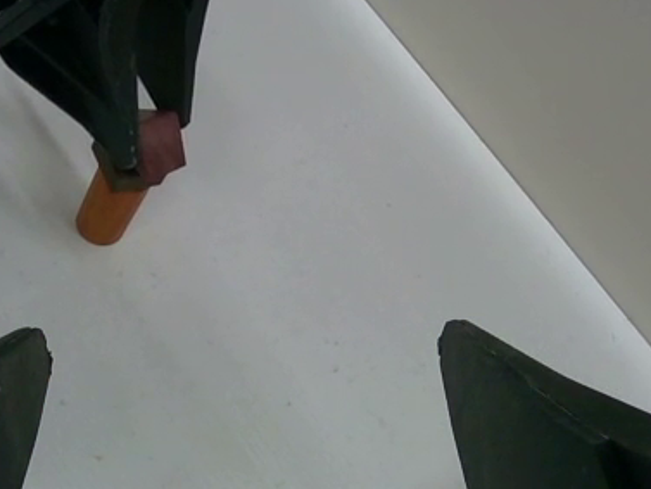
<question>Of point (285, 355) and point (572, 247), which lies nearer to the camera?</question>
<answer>Point (285, 355) sits closer.</answer>
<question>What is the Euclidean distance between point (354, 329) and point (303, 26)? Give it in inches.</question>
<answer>11.1 inches</answer>
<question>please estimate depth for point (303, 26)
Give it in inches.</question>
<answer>23.3 inches or so.</answer>
